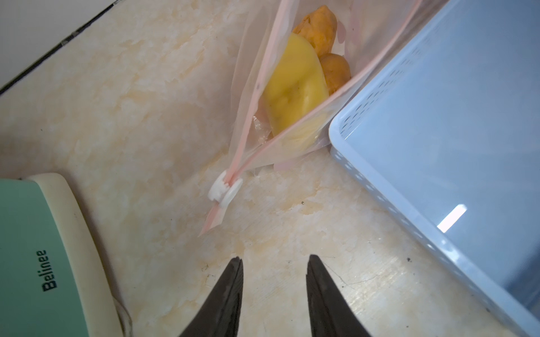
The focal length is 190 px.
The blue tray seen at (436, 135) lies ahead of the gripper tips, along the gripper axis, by 15 centimetres.
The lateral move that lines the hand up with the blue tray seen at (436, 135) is 19 centimetres right.
